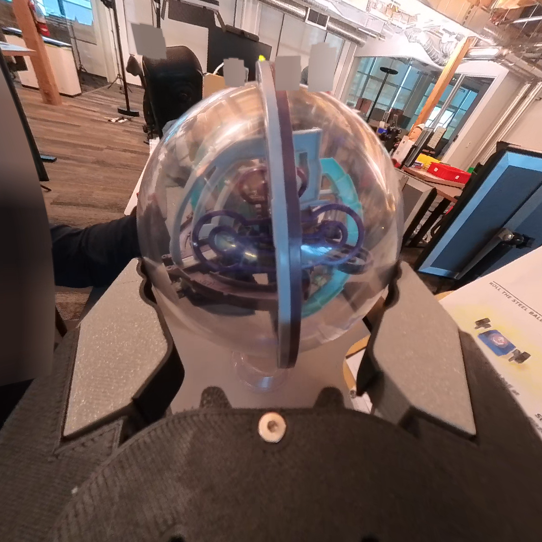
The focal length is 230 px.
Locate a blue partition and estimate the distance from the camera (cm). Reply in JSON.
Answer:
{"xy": [483, 220], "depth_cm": 52.0}

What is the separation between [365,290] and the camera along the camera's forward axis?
0.106 meters

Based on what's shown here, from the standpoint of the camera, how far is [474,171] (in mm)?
1785

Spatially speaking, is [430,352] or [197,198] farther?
[197,198]

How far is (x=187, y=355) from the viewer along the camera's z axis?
0.392 meters

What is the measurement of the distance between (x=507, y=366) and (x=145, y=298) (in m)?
0.373

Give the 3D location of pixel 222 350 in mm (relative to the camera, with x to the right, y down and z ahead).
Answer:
(-89, 145, 414)

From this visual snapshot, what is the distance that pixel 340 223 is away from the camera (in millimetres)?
94

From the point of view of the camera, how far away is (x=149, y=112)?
389.0 centimetres

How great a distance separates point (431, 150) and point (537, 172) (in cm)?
506.5

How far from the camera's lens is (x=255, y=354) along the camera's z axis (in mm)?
113

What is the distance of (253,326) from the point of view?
10.0 centimetres

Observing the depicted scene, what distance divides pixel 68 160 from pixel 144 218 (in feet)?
11.135

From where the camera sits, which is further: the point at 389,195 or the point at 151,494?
the point at 389,195

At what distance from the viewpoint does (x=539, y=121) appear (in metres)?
4.890

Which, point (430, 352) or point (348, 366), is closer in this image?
point (430, 352)

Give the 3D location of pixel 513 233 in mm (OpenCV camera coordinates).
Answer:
(541, -85, 507)
